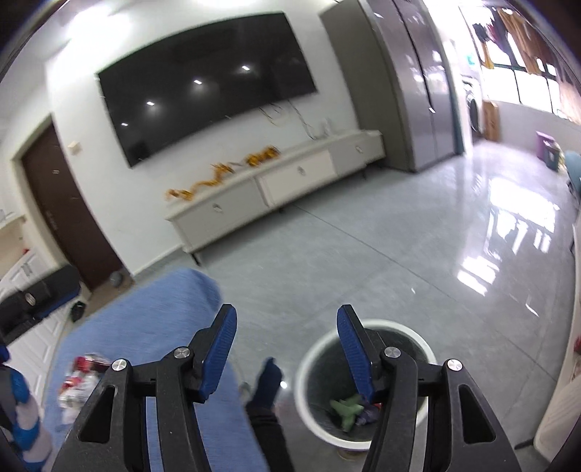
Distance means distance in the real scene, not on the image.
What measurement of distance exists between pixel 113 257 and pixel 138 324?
221.2 cm

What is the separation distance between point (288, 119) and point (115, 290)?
7.249ft

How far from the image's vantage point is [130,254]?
58.51 inches

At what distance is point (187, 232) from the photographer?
134.0 centimetres

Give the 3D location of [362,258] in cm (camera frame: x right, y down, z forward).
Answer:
(36.2, 2.9, 102.4)

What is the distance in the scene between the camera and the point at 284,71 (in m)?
1.31

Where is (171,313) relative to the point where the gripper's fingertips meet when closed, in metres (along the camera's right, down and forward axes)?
(-0.217, 0.078, 0.236)

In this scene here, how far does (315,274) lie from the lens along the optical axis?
3.436 feet

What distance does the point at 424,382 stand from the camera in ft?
0.20

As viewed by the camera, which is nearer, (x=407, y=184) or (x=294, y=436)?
(x=294, y=436)

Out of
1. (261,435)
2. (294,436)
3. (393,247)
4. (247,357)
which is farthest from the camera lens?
(393,247)

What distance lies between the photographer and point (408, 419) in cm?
4.4

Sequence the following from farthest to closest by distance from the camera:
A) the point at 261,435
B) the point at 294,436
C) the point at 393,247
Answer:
the point at 393,247
the point at 294,436
the point at 261,435

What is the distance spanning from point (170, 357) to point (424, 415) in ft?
1.16

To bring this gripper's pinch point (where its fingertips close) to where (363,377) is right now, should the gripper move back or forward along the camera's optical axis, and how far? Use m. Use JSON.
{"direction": "back", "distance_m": 0.056}

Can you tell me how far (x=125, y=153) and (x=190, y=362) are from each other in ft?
5.41

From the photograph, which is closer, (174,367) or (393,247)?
(174,367)

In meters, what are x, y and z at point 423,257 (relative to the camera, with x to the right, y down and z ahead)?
(0.628, 0.024, 0.886)

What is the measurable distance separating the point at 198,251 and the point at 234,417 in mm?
1523

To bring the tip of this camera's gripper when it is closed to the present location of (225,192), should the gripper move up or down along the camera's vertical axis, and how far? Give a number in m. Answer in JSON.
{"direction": "up", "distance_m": 0.415}

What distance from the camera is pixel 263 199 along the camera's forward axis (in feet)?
4.87

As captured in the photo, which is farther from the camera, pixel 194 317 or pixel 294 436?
pixel 294 436

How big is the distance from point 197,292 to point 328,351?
292 mm

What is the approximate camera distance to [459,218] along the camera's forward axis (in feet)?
3.27

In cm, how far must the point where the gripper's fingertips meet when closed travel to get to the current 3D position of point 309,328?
72.9

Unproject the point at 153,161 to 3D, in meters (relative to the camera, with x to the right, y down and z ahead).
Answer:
(-0.954, -0.647, 1.284)

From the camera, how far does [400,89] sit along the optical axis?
1179mm
